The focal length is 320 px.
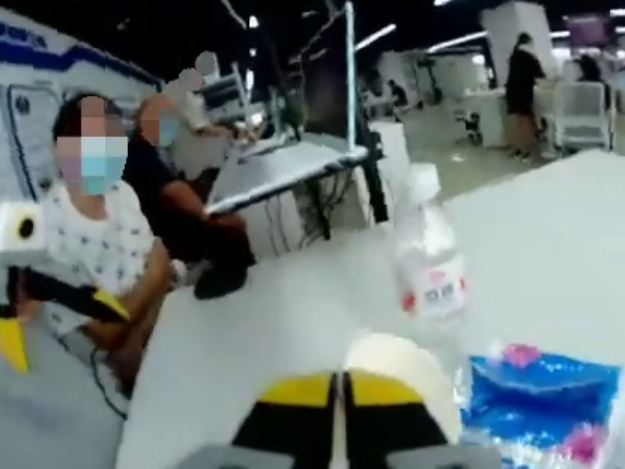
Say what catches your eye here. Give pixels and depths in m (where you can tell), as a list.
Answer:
- cup (403, 354): 0.144 m
- bottle (428, 266): 0.216 m
- blue packet (544, 412): 0.142 m
- seated person (96, 251)

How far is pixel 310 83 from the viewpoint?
664mm

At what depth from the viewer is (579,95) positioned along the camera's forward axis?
64.06 inches

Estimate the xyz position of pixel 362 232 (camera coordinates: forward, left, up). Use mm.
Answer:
(569, -92, 4)

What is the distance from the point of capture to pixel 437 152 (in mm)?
3887

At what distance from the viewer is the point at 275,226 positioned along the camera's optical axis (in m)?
1.753

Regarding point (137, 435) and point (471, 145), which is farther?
point (471, 145)

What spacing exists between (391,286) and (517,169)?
3045 millimetres

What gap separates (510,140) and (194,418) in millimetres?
3925

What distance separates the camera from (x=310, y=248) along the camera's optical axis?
1.859 feet

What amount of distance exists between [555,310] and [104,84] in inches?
146.73

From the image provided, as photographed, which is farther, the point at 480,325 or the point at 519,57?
the point at 519,57

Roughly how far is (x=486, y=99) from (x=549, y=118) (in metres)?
1.418

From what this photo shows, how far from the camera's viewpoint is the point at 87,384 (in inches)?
10.26

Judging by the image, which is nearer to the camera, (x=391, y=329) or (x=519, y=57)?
(x=391, y=329)

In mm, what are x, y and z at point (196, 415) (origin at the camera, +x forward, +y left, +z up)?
(268, 123, -185)

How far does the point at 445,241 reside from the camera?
0.213m

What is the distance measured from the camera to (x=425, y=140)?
15.923 ft
